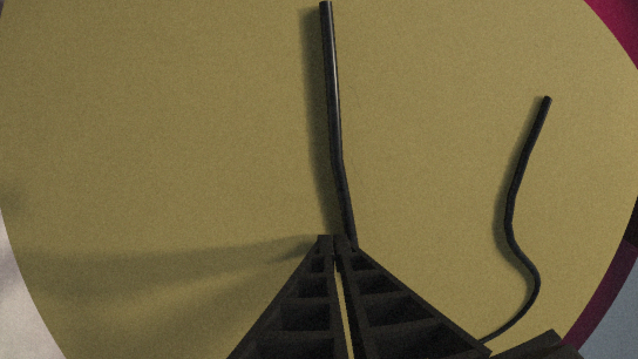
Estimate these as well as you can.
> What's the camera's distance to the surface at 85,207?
about 121 millimetres
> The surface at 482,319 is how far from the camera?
about 159 millimetres
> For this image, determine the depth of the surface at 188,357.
about 162 millimetres
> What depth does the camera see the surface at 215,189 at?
about 120 millimetres
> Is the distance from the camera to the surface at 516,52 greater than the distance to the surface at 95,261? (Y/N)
N
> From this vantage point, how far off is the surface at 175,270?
about 134 millimetres
